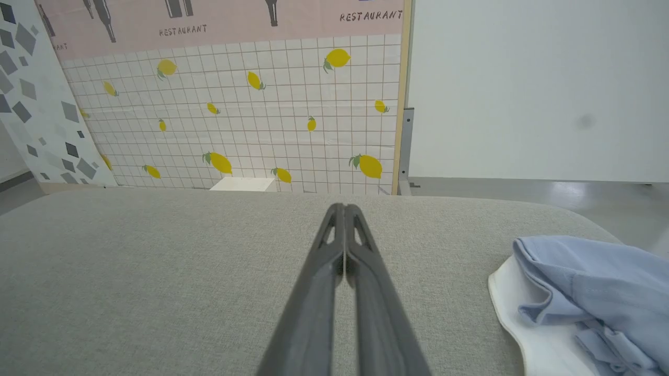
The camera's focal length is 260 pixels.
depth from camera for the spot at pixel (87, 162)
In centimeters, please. 115.9 cm
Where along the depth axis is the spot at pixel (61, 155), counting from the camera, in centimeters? 116.9 cm
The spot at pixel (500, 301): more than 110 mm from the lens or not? yep
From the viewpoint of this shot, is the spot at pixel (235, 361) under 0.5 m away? yep
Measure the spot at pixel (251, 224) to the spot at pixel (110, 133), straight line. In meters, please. 1.110 m
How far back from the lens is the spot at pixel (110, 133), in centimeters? 105.7 cm
